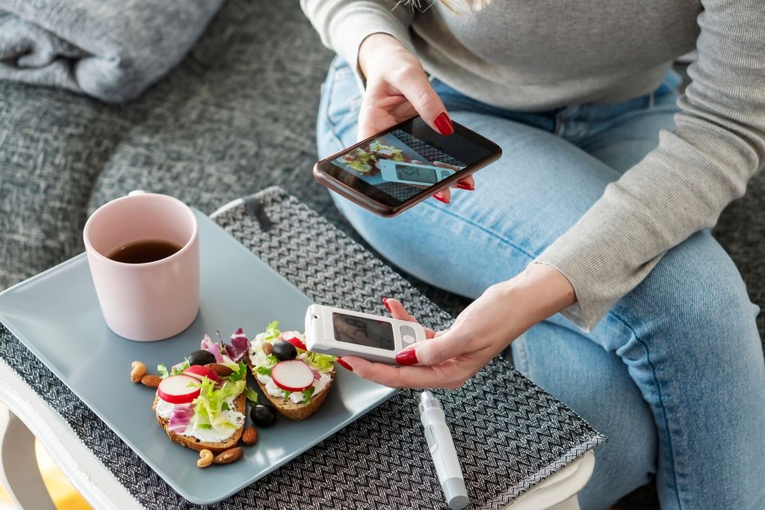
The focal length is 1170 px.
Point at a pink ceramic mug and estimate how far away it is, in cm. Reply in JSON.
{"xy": [149, 282], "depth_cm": 82.4}
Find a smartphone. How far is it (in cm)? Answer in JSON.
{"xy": [404, 165], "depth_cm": 89.0}
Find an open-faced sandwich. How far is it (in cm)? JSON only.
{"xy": [205, 395], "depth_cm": 81.8}
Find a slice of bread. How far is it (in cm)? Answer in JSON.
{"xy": [198, 443], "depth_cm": 80.9}
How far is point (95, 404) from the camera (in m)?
0.835
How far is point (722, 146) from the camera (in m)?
1.000
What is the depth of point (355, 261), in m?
0.986
